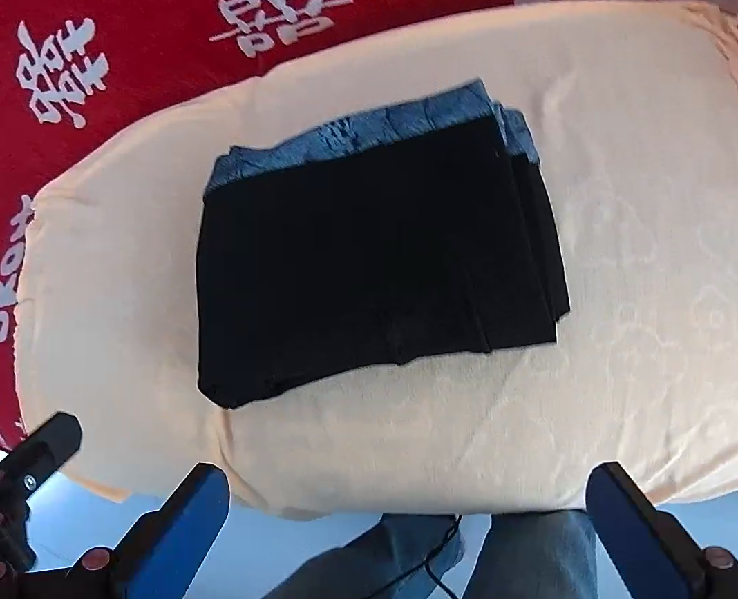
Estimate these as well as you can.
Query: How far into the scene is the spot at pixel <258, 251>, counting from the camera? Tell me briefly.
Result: Around 316 mm.
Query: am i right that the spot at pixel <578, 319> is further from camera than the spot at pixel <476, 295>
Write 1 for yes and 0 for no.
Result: 1
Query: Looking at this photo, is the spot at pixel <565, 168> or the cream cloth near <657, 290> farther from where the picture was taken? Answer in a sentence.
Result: I'd go with the spot at pixel <565, 168>.
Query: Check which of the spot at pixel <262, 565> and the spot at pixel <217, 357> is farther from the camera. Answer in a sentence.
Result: The spot at pixel <262, 565> lies farther out.
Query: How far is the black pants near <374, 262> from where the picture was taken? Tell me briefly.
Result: Roughly 278 mm from the viewpoint.
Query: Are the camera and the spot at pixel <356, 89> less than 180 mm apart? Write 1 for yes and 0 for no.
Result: 0
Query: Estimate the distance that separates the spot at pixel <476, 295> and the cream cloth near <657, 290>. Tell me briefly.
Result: About 159 mm, straight-line.
